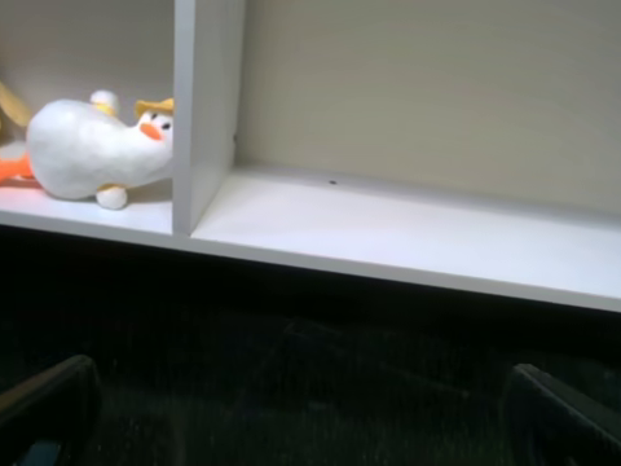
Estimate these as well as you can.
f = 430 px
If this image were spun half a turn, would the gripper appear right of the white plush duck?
no
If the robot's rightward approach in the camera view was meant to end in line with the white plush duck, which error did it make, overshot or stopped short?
overshot
